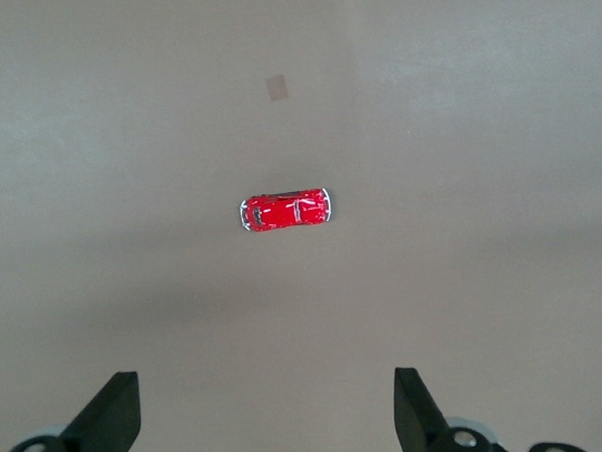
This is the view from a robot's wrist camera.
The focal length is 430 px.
* **farther object (the spot at pixel column 426, row 392 | the spot at pixel column 10, row 421):** the spot at pixel column 10, row 421
* **the spot at pixel column 443, row 259 depth estimate:** 58.8cm
* **depth of the spot at pixel column 202, row 69:** 54.6cm
